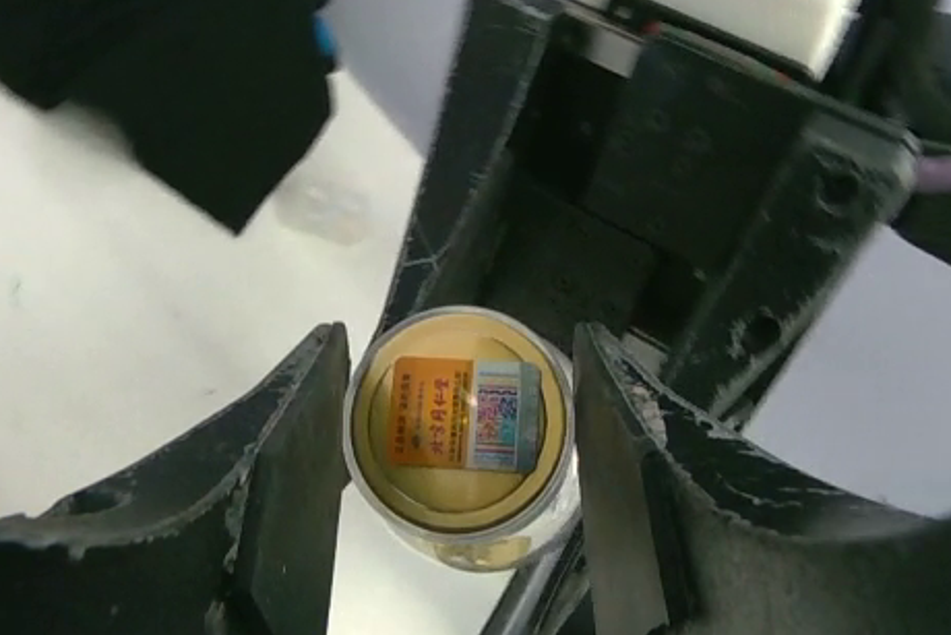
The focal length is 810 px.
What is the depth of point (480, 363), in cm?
13.1
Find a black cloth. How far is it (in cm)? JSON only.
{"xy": [182, 40], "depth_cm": 49.6}
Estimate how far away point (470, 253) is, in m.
0.20
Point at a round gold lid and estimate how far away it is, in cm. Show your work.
Pixel: (457, 398)
Endpoints: (457, 309), (457, 532)
Span in pixels = 532 - 309 = 223 px
True span: about 3.6 cm
Depth = focal length * true span / span in pixels = 810 * 3.6 / 223 = 13.1 cm
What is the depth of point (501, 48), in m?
0.17
